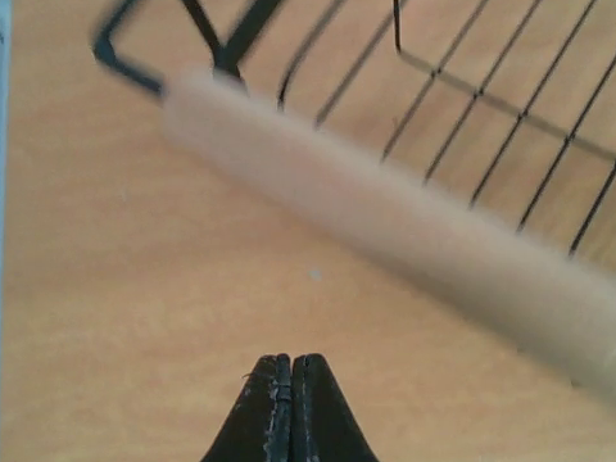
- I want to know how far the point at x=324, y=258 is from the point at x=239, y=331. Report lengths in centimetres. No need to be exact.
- about 6cm
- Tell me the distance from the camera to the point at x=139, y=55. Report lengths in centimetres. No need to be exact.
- about 35cm
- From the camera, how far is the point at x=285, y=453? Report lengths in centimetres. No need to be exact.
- about 6cm
